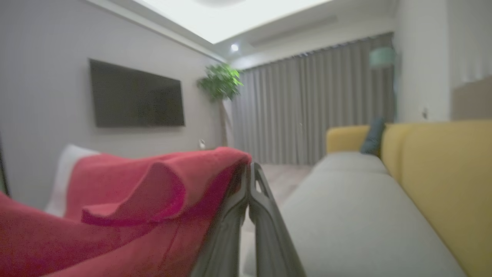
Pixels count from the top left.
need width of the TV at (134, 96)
approximately 0.76 m

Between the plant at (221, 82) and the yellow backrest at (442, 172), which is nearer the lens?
the yellow backrest

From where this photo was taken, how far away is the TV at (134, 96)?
approximately 2.41 m

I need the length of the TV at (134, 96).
approximately 1.21 m

